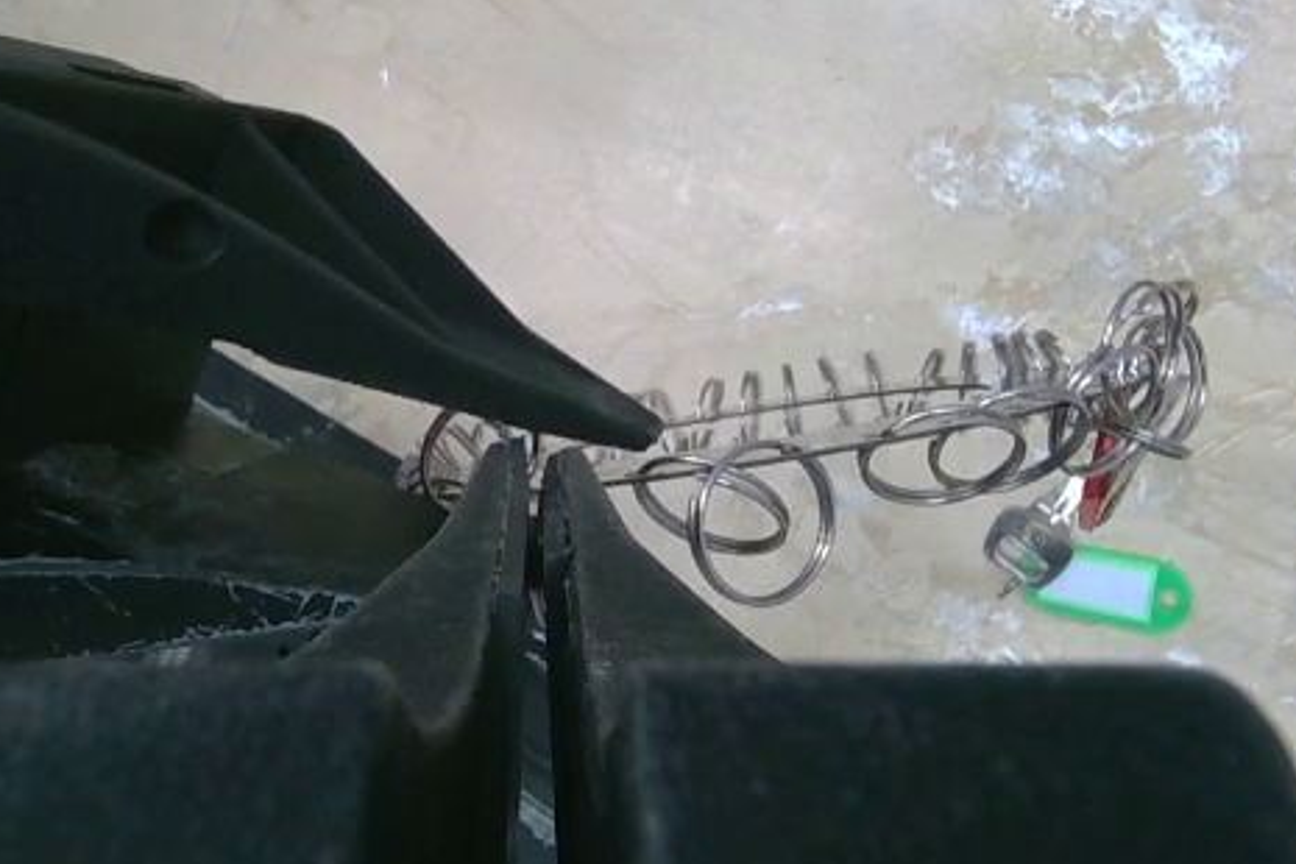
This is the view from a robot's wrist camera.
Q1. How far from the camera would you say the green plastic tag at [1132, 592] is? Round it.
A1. 13 inches

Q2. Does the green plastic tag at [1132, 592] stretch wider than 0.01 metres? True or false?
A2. true

